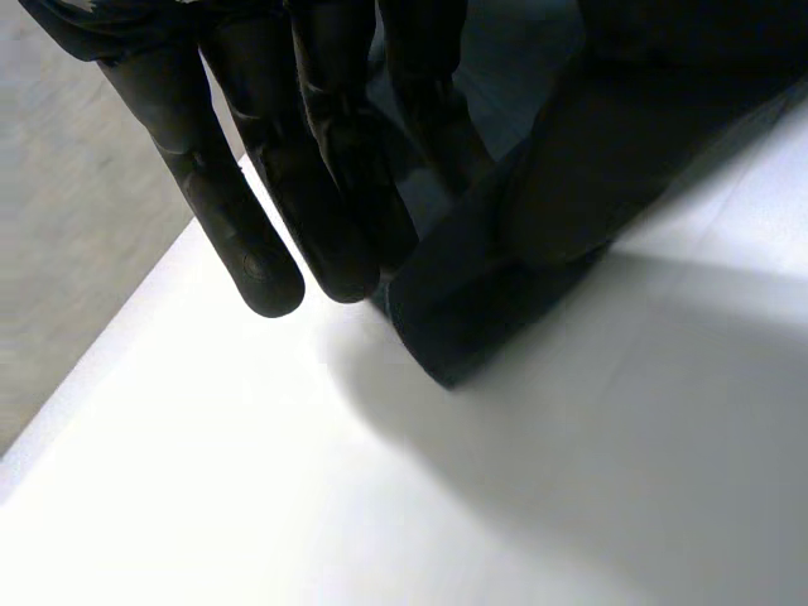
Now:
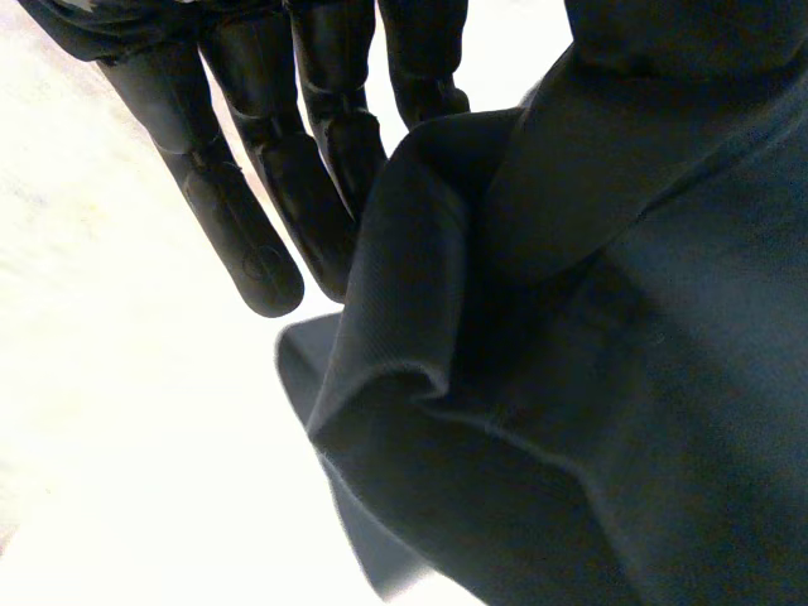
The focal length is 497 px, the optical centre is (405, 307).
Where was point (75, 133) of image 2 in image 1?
out of view
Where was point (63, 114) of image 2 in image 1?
out of view
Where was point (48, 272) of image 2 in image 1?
out of view
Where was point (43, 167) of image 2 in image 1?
out of view
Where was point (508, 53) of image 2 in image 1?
out of view
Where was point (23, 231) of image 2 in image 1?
out of view
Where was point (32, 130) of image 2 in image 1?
out of view
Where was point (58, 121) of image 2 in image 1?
out of view
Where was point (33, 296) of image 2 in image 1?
out of view
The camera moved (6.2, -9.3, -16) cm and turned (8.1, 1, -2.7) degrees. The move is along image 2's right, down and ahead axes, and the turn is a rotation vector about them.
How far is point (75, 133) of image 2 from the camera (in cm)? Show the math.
Same point in image 1: out of view, so can't triangulate
Depth ≈ 61.3 cm
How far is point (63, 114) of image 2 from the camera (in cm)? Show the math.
Same point in image 1: out of view, so can't triangulate
Depth ≈ 60.5 cm
